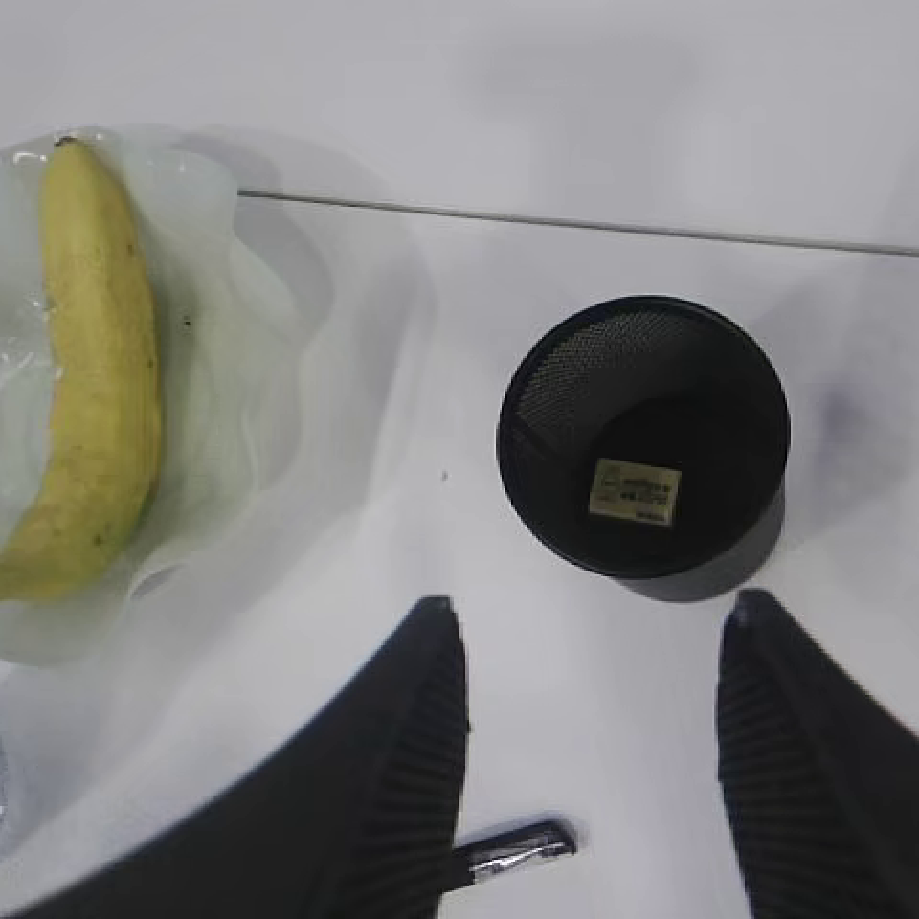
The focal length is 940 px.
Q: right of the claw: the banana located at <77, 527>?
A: no
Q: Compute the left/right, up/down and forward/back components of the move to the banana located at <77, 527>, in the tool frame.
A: left by 0.187 m; down by 0.110 m; forward by 0.214 m
